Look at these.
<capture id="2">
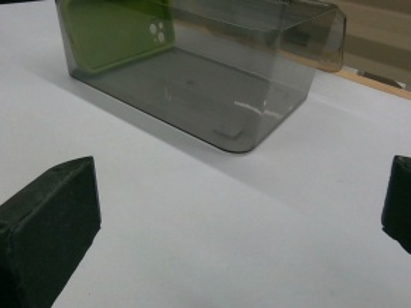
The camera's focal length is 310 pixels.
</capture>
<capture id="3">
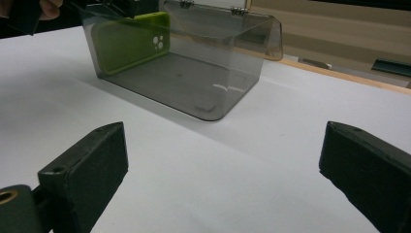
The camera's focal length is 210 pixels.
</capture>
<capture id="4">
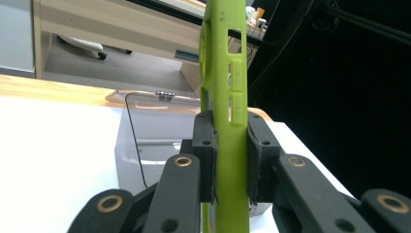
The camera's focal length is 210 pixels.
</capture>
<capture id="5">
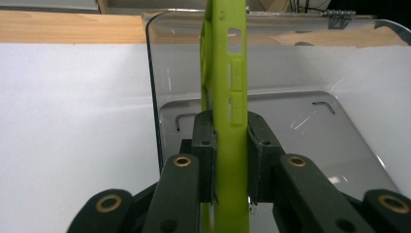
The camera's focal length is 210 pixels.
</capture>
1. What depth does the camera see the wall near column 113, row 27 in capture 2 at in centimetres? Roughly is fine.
Maybe 25 cm.
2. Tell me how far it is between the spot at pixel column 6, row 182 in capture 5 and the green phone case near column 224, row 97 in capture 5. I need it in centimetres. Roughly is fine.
The distance is about 18 cm.
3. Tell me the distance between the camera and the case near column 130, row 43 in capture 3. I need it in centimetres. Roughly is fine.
25 cm from the camera.
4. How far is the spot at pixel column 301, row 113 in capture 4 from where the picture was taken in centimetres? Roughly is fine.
Looks like 147 cm.
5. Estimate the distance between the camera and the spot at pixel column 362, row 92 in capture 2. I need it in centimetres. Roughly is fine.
Roughly 37 cm from the viewpoint.
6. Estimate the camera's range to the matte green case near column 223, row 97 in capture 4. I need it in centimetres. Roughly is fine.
Depth: 9 cm.
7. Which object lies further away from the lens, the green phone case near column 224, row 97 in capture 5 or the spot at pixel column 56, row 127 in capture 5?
Probably the spot at pixel column 56, row 127 in capture 5.
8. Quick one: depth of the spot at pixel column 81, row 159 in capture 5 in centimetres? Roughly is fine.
18 cm or so.
